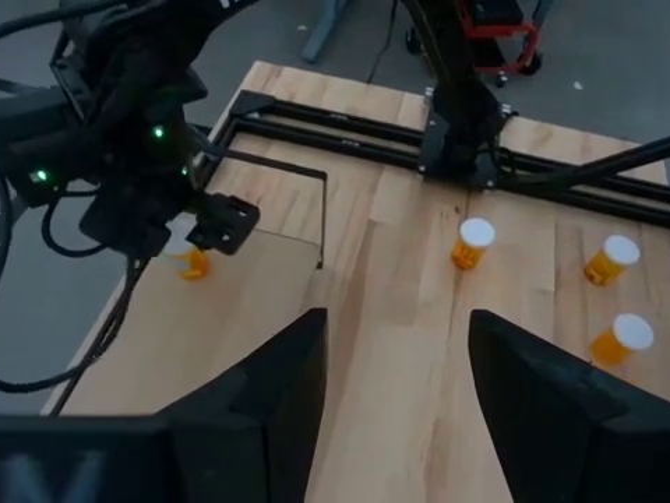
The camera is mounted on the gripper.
am i right that the point at (568, 101) is further from camera than the point at (655, 31)
no
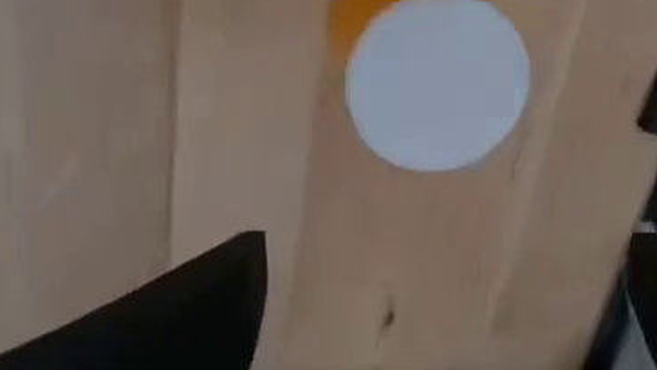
am i right that the point at (262, 289) is further from camera than the point at (493, 197)
no
